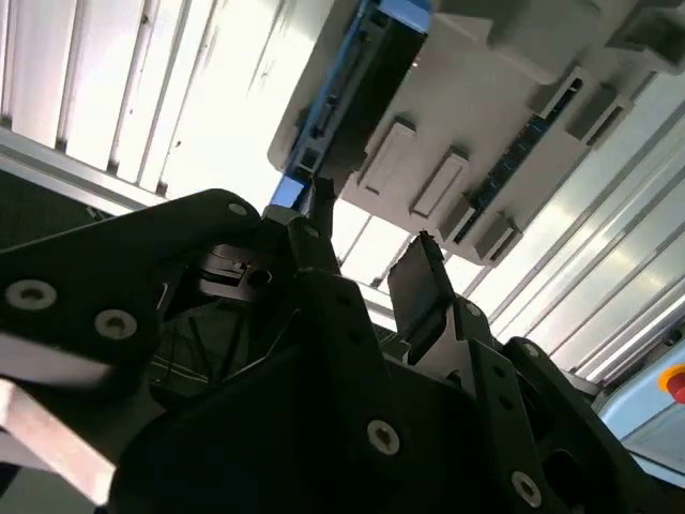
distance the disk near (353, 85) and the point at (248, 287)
8.8 cm

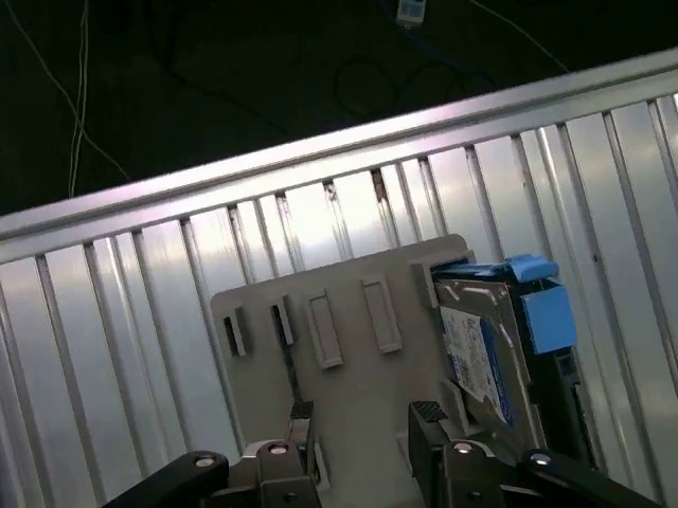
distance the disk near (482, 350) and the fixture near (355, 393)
12.7 cm

